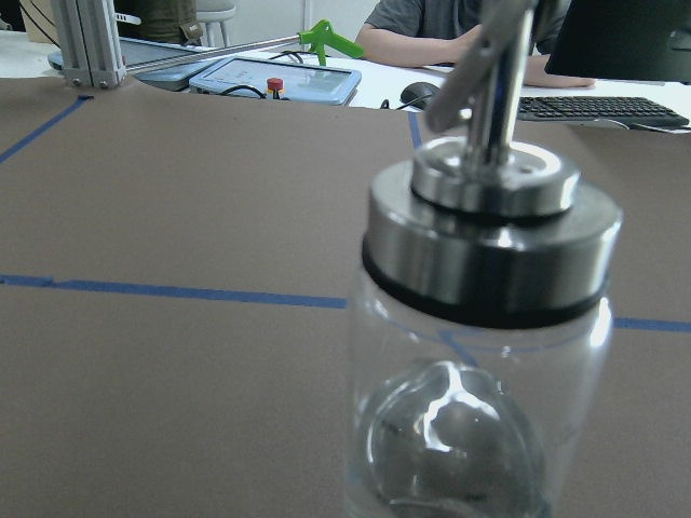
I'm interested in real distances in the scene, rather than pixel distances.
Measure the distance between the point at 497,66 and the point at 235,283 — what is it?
23.2cm

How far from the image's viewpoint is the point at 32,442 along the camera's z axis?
23.0 centimetres

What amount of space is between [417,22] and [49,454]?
1304mm

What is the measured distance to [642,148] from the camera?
61.8cm

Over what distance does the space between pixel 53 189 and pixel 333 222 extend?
238mm

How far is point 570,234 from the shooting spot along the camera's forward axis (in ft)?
0.533

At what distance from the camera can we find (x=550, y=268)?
155 mm

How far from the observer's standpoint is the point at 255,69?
1.024 meters

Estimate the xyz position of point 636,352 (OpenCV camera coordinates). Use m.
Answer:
(0.182, 0.060, 0.314)

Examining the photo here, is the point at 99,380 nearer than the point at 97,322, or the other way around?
the point at 99,380

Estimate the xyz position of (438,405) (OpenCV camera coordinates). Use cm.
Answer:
(3.3, 5.3, 17.9)

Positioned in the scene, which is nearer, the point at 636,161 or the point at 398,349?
the point at 398,349

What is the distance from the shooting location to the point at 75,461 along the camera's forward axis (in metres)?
0.224

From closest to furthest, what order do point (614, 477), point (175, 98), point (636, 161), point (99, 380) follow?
point (614, 477), point (99, 380), point (636, 161), point (175, 98)

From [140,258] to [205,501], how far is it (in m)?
0.193

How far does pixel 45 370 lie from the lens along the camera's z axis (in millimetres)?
265

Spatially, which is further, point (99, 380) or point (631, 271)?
point (631, 271)

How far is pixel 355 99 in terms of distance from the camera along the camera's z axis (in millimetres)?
1003

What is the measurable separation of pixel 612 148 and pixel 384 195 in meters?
0.537

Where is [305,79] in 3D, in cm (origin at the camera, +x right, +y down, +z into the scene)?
(-8.4, -35.6, 99.7)

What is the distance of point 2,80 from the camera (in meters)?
0.633

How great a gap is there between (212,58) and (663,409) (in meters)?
1.022

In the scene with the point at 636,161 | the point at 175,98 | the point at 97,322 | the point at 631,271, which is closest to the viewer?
the point at 97,322
